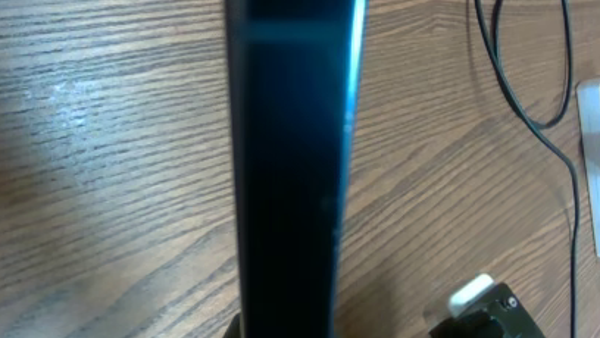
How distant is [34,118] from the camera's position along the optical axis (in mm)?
190

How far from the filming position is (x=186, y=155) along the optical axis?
0.233 metres

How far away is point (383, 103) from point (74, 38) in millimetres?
196

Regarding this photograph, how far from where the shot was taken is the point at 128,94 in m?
0.215

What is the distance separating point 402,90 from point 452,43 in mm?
75

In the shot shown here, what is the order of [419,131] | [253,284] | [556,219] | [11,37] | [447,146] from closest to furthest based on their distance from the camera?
[253,284]
[11,37]
[419,131]
[447,146]
[556,219]

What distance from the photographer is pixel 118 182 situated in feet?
0.695

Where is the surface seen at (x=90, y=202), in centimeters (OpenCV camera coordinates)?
(-9.1, 1.4, 20.4)

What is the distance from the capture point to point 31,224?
0.190 metres

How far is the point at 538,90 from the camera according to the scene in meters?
0.466

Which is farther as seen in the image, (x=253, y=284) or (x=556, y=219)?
(x=556, y=219)

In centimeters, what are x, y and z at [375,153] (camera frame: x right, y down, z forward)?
(5.0, -1.0, 31.9)

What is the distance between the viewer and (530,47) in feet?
1.493

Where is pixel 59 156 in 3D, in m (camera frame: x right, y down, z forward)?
(-0.100, -0.005, 0.196)

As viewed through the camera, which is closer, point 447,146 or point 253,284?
point 253,284

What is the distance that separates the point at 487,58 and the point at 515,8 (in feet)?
0.230

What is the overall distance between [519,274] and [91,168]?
38.9 cm

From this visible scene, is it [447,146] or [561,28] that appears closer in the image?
[447,146]

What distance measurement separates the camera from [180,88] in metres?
0.231

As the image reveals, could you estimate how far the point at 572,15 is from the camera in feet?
1.695

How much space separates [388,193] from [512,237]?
0.174 m

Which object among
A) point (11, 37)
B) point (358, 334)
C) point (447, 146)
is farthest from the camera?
point (447, 146)
